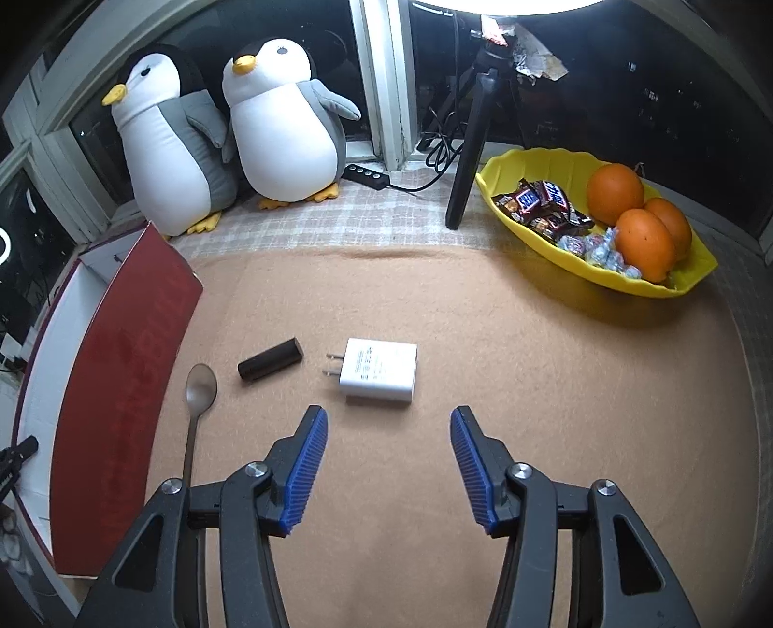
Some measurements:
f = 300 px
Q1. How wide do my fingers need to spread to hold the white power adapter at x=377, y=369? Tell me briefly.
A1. The breadth of the white power adapter at x=377, y=369 is about 48 mm.

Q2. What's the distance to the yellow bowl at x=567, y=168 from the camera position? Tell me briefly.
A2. The range from the camera to the yellow bowl at x=567, y=168 is 271 mm.

